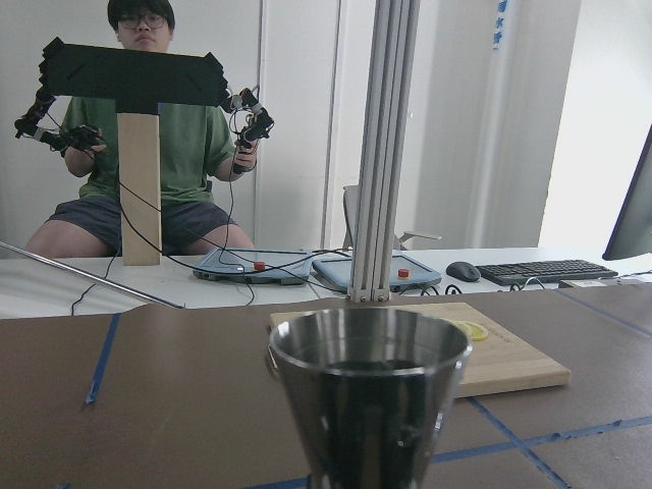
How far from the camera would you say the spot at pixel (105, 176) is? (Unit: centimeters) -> Its depth is about 161.5 cm.
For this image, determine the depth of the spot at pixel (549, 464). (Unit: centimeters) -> It's about 43.1 cm away.
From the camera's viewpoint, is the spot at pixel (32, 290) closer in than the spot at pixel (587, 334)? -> No.
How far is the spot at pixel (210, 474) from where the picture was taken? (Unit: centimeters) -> Close to 39.5 cm.
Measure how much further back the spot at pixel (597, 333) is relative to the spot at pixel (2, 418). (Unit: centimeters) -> By about 28.5 cm.
